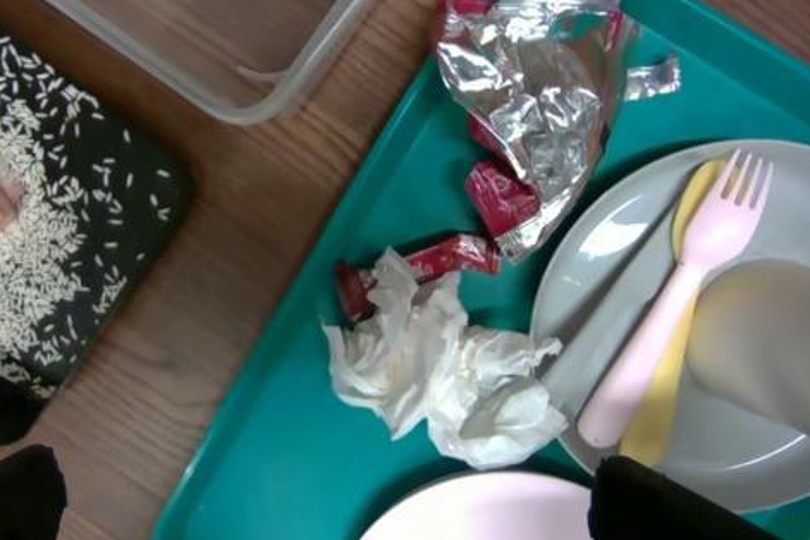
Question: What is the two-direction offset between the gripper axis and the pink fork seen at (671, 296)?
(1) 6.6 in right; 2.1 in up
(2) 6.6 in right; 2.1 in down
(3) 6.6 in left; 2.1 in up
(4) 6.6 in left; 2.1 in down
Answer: (2)

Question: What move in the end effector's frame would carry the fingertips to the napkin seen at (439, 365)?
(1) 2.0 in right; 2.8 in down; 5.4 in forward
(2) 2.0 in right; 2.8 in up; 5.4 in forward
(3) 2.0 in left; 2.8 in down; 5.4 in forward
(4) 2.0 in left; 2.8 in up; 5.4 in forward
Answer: (1)

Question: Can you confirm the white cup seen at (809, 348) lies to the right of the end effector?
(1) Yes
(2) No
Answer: (1)

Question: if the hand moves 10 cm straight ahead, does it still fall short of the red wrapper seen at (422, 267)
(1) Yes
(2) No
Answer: (1)

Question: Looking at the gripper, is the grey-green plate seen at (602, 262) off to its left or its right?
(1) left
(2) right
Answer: (2)

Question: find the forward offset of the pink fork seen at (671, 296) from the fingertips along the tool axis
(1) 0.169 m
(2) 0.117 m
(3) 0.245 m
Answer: (1)

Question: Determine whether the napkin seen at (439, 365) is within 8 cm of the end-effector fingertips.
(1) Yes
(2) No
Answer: (2)

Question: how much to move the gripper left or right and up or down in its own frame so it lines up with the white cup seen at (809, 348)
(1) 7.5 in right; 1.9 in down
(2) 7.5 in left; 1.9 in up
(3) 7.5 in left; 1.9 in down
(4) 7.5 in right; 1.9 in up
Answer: (1)

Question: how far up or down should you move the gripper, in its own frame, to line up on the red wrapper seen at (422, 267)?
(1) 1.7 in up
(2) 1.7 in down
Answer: (2)

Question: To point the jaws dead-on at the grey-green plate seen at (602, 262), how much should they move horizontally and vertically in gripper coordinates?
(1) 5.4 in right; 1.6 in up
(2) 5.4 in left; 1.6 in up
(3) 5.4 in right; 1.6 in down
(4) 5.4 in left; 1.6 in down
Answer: (3)

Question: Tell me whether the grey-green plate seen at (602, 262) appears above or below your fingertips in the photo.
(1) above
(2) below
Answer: (1)

